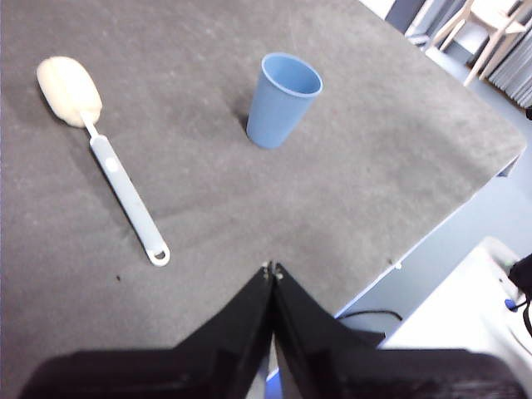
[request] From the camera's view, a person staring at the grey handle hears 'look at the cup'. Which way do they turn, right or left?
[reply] Right
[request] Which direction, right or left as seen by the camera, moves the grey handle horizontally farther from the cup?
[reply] Left
